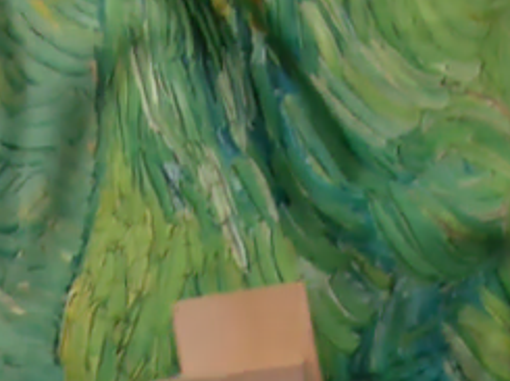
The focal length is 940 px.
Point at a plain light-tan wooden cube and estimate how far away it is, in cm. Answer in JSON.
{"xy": [240, 329], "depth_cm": 39.0}
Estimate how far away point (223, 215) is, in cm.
45.3
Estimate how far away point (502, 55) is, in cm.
45.4
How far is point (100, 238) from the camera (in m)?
0.45
